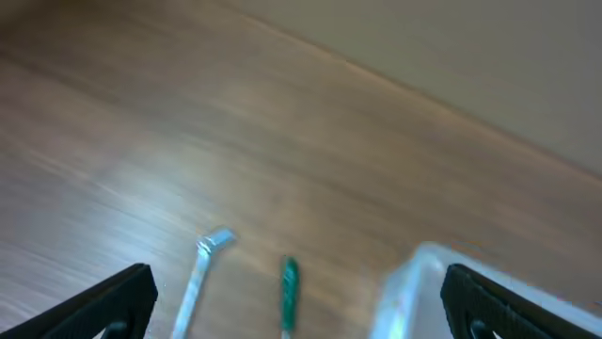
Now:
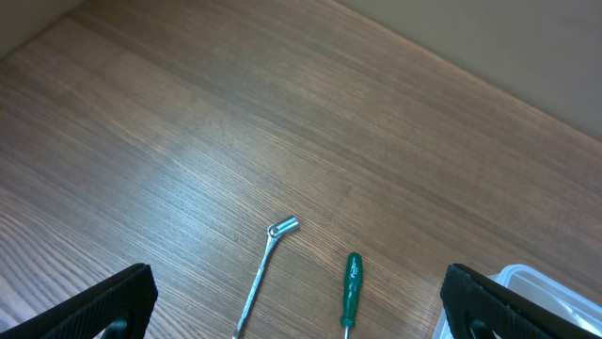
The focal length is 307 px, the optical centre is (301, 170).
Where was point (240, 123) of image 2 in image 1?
[168, 142]
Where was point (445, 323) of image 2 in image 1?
[380, 312]
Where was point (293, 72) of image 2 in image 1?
[220, 89]
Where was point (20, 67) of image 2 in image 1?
out of view
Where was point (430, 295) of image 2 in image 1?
[366, 289]
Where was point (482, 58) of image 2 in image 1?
[394, 68]
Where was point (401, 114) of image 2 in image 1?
[326, 122]
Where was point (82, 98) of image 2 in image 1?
out of view
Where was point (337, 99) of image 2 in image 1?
[265, 112]
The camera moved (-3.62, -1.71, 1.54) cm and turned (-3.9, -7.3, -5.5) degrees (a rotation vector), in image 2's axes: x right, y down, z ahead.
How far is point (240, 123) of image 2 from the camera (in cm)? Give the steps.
Match in image 1: (168, 142)
Lens distortion: small
With the camera's turn undone = (168, 142) rotated by (3.9, 7.3, 5.5) degrees = (215, 112)
Disparity in x = 215 − 240 = -25 px
Pixels from centre = 215 − 301 = -86 px
Depth = (focal length × move right − pixels from centre × move ahead) / disparity = (307 × (-3.62) − (-86) × 1.54) / (-25) = (-1111.34 − (-132.44)) / (-25) = -978.9 / (-25) = 39.2 cm
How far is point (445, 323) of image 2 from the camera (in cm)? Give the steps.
Match in image 1: (380, 312)
Lens distortion: small
With the camera's turn undone = (380, 312) rotated by (3.9, 7.3, 5.5) degrees = (407, 301)
Disparity in x = 407 − 445 = -38 px
Pixels from centre = 407 − 301 = 106 px
Depth = (focal length × move right − pixels from centre × move ahead) / disparity = (307 × (-3.62) − 106 × 1.54) / (-38) = (-1111.34 − 163.24) / (-38) = -1274.58 / (-38) = 33.5 cm
